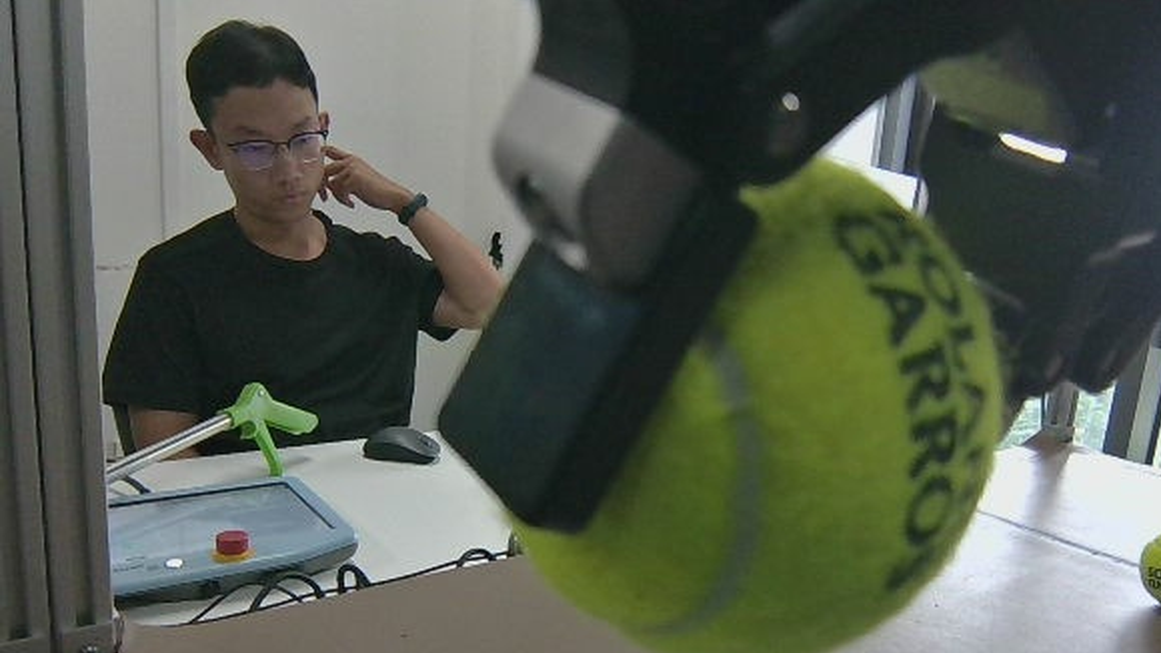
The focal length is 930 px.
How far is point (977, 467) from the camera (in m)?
0.140
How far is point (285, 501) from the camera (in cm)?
101.6
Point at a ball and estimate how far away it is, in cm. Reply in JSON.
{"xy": [803, 475], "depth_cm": 12.9}
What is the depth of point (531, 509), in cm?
12.8
